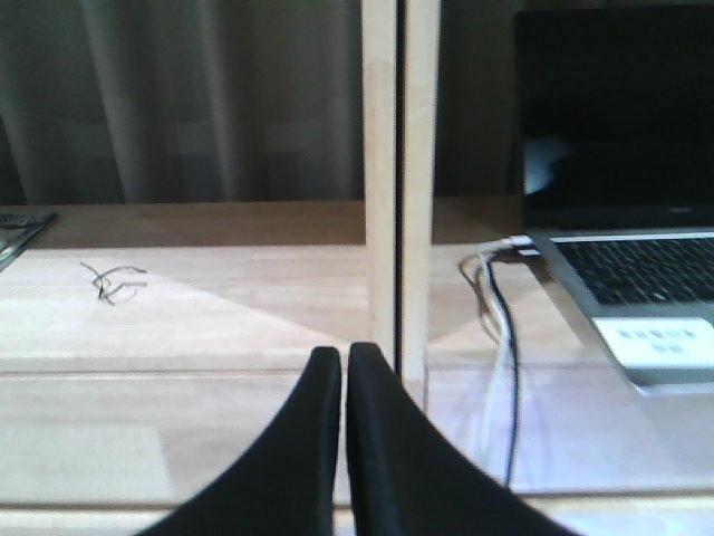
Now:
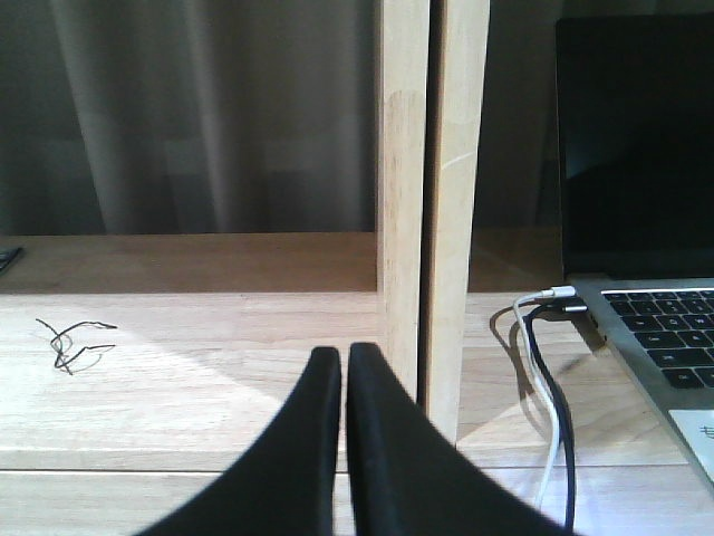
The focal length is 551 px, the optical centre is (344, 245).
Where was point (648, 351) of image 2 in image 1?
[586, 282]
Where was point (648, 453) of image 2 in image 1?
[577, 352]
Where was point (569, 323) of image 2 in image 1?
[523, 264]
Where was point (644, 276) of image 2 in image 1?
[590, 228]
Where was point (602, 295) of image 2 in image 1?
[552, 242]
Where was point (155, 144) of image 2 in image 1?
[170, 126]
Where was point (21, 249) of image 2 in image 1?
[56, 215]
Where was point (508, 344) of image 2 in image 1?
[473, 281]
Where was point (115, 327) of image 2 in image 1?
[145, 271]
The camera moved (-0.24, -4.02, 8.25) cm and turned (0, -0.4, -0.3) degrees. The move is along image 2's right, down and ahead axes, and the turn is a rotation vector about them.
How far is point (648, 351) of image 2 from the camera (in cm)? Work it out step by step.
Match in image 1: (586, 282)
Lens distortion: small
Without the rotation = (586, 282) rotated by (0, 0.4, 0.3) degrees = (590, 283)
Parallax in y = 283 − 351 = -68 px
Pixels from centre = 283 − 245 = 38 px
Depth = (focal length × move down − pixels from centre × move ahead) / parallax = (551 × (-4.02) − 38 × 8.25) / (-68) = (-2215.02 − 313.5) / (-68) = -2528.52 / (-68) = 37.2 cm
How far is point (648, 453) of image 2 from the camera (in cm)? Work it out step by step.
Match in image 1: (577, 352)
Lens distortion: small
Without the rotation = (577, 352) rotated by (0, 0.4, 0.3) degrees = (581, 354)
Parallax in y = 354 − 453 = -99 px
Pixels from centre = 354 − 245 = 109 px
Depth = (focal length × move down − pixels from centre × move ahead) / parallax = (551 × (-4.02) − 109 × 8.25) / (-99) = (-2215.02 − 899.25) / (-99) = -3114.27 / (-99) = 31.5 cm
